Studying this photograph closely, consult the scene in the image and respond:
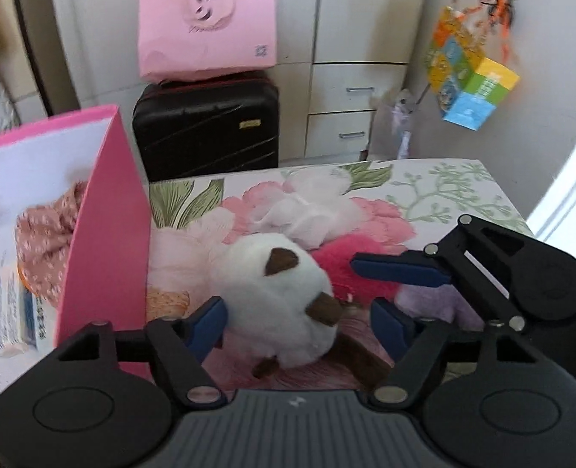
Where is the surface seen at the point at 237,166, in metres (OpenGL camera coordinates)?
(-0.126, 0.167, -0.778)

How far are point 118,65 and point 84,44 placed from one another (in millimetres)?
123

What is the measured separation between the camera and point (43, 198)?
0.222m

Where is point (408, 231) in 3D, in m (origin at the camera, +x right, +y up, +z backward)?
(0.108, 0.002, -0.273)

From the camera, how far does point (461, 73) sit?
55.2 centimetres

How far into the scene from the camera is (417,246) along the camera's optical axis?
0.264m

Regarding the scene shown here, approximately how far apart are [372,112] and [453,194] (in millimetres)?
838

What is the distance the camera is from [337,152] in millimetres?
1159

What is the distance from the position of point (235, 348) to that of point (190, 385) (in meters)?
0.100

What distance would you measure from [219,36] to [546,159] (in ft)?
2.452

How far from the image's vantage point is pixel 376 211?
0.286 metres

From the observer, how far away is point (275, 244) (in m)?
0.173

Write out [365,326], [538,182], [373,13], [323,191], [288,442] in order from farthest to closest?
[373,13] → [538,182] → [323,191] → [365,326] → [288,442]

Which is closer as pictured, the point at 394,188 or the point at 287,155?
the point at 394,188

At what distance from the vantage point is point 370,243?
0.714ft

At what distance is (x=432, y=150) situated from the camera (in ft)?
2.944

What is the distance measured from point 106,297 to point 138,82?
2.660 feet

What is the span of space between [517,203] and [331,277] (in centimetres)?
64.1

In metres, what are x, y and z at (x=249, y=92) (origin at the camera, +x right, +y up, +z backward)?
(-0.088, 0.323, -0.676)

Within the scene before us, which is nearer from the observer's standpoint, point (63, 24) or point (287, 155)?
point (63, 24)

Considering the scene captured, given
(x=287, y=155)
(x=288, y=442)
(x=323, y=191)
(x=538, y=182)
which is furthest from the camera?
(x=287, y=155)

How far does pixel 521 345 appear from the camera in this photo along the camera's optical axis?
0.229 ft

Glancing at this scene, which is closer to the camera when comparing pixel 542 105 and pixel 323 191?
pixel 323 191
